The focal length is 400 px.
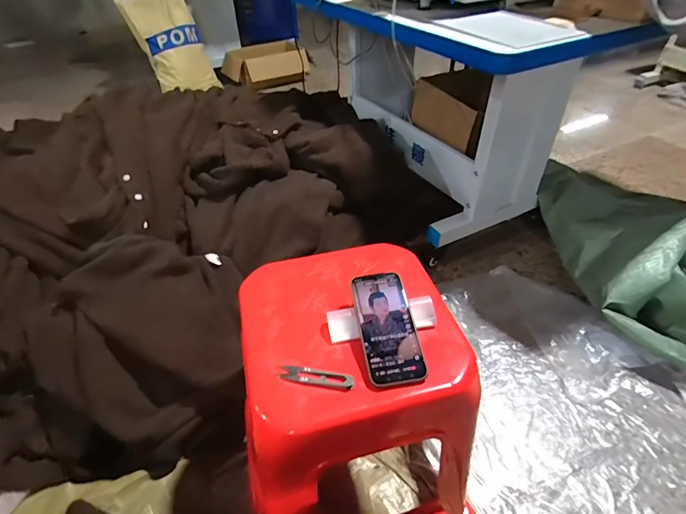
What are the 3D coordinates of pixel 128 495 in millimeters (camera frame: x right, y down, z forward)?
(-466, 519, 870)

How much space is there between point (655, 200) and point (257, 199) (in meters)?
1.405

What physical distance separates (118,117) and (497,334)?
125.0 cm

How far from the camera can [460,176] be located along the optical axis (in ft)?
4.331

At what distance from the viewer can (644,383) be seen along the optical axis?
1.059 meters

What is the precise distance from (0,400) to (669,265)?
1.626m

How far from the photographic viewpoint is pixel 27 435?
86.2cm

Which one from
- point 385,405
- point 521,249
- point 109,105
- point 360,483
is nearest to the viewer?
point 385,405

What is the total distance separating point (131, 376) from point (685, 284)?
1.385m

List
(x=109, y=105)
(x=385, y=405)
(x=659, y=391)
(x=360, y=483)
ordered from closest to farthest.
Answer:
(x=385, y=405)
(x=360, y=483)
(x=659, y=391)
(x=109, y=105)

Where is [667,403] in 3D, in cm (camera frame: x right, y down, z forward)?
(82.9, 37.6, 102.3)

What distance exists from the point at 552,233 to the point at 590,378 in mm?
541

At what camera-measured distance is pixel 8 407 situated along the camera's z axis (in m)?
0.853

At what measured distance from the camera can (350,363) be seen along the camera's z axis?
0.524 meters

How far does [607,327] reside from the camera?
111.3 cm

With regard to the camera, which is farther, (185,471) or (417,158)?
(417,158)

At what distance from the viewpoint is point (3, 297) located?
84.3 centimetres

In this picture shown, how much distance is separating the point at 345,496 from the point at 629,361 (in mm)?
812

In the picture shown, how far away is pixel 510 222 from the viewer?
1479 millimetres

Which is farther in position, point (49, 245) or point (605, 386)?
point (605, 386)

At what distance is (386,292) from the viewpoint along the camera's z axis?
570mm

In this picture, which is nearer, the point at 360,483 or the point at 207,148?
the point at 360,483

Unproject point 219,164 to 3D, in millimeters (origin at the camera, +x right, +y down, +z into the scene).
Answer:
(-320, -238, 1033)
